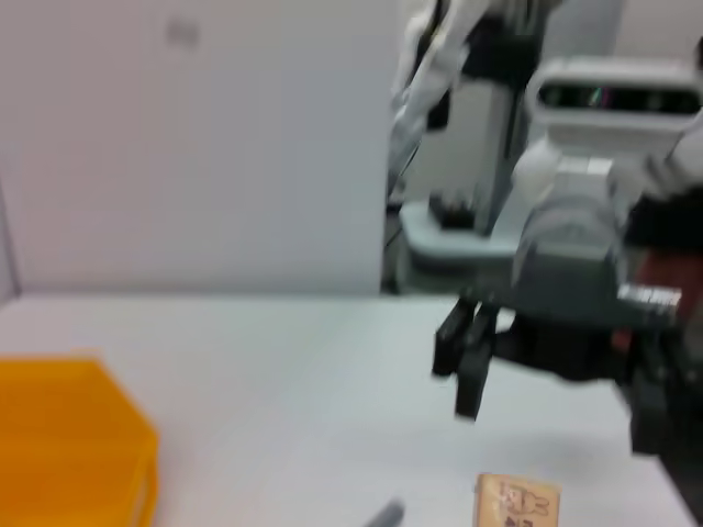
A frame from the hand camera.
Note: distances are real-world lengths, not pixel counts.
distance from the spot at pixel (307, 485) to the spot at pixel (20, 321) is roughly 371mm
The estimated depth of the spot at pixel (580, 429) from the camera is 548mm.
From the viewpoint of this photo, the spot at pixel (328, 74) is 661mm away.
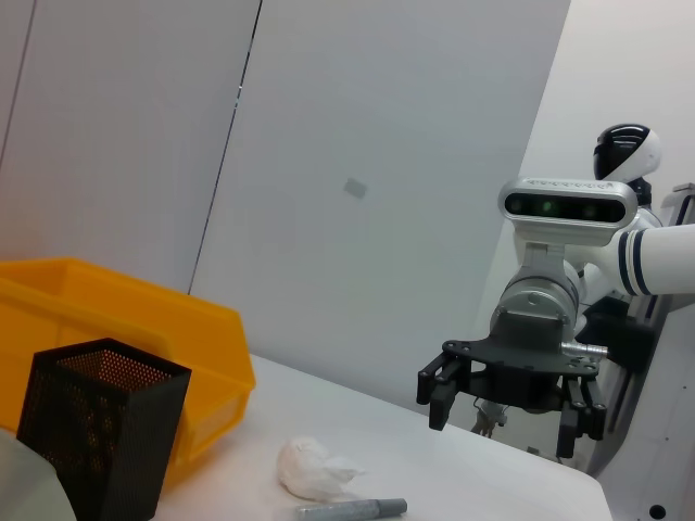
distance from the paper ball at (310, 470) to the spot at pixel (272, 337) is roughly 384mm
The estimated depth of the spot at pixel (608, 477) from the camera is 2006mm.
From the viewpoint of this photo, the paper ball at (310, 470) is 582mm away.
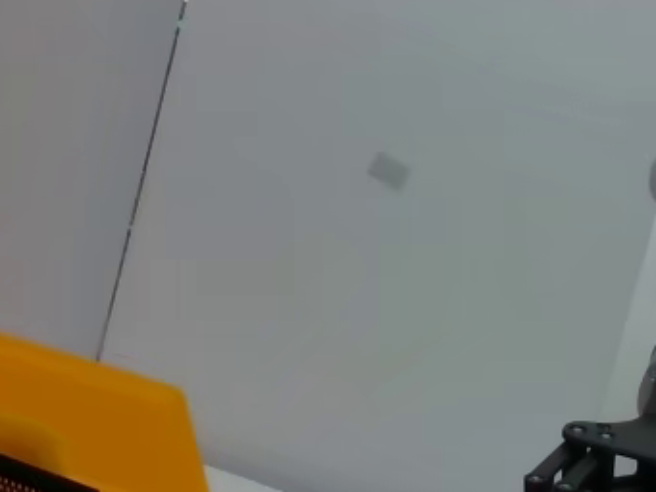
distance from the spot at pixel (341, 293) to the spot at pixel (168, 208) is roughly 163mm
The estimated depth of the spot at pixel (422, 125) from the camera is 914mm.
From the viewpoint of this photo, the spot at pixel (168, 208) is 973mm away.
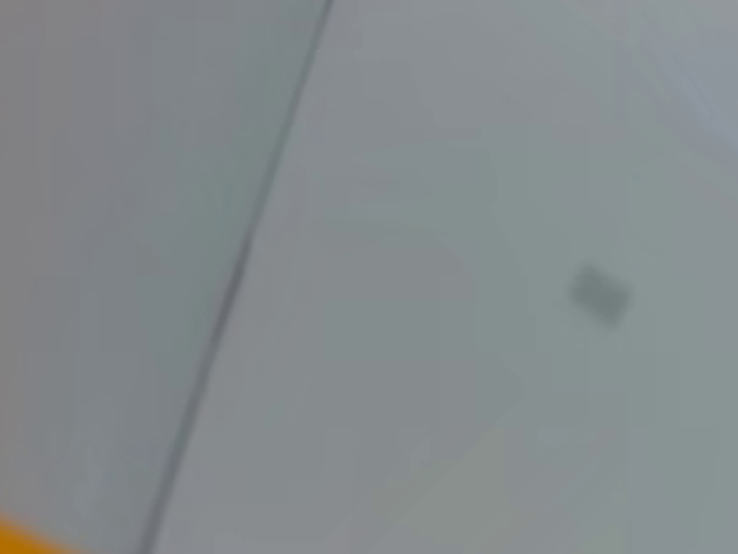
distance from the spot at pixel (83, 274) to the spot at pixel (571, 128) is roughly 279mm
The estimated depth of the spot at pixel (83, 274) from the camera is 674mm.
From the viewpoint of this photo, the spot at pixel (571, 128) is 788mm away.
